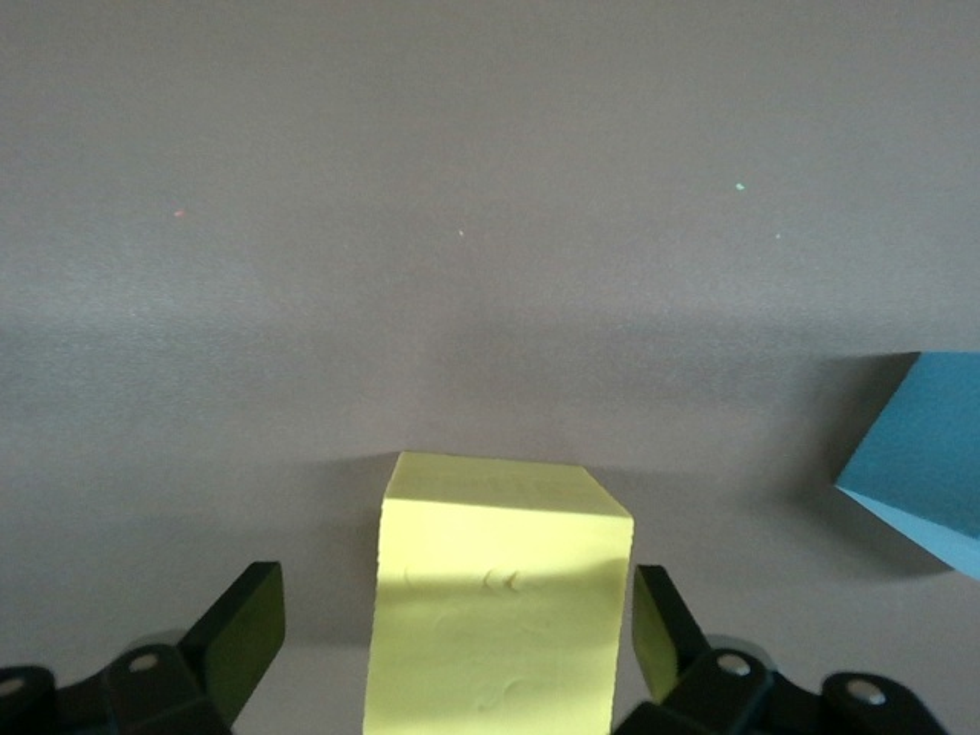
**Which direction, left or right, must x grow across the image so that the yellow block at (x=506, y=555) gets a smaller x than the light blue block at (x=913, y=470)?**
right

**Would shifting the light blue block at (x=913, y=470) a little to the right in the picture bring it closer to the yellow block at (x=506, y=555) there?**
no

